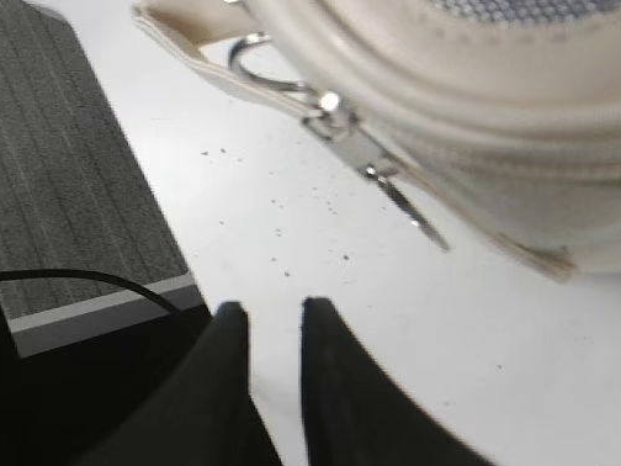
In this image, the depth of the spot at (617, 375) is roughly 18 centimetres.
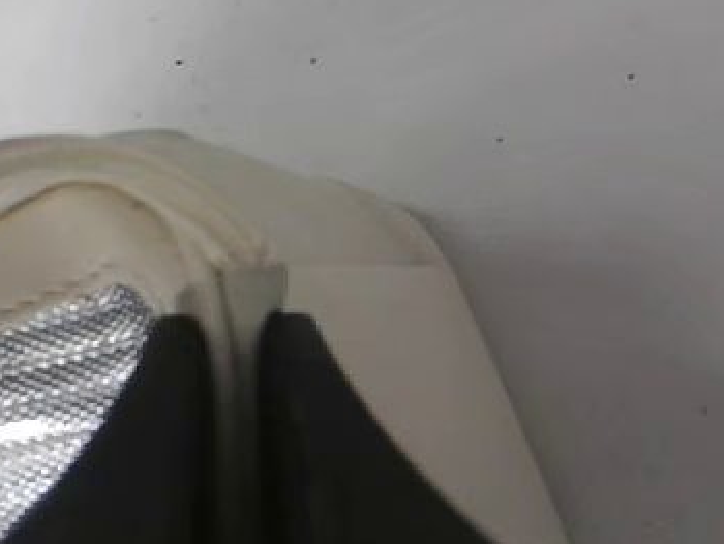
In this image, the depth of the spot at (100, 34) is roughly 28 centimetres.
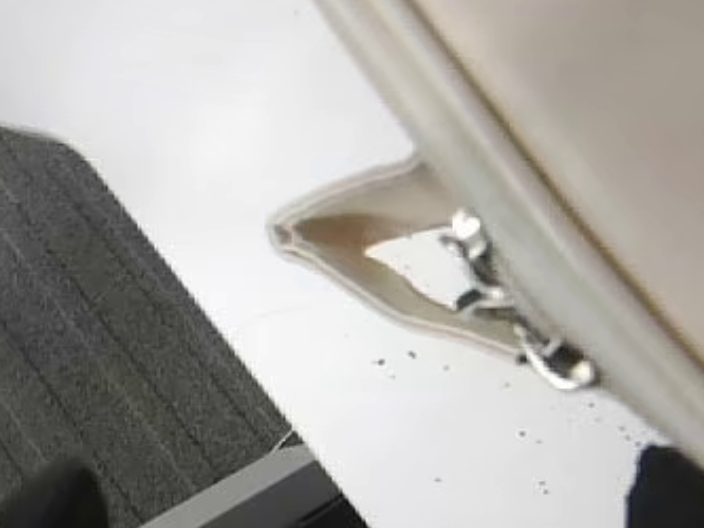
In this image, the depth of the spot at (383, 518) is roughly 26 centimetres.
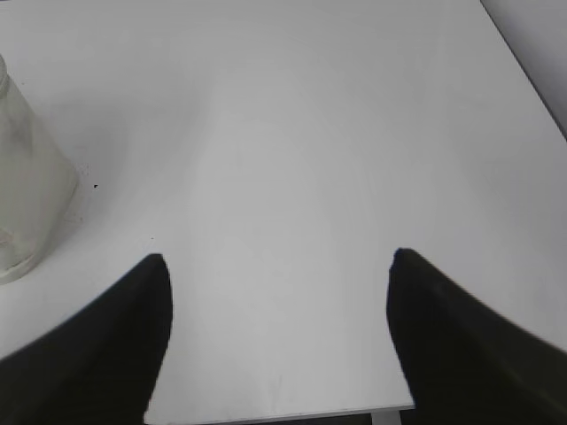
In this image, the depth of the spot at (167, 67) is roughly 52 centimetres.
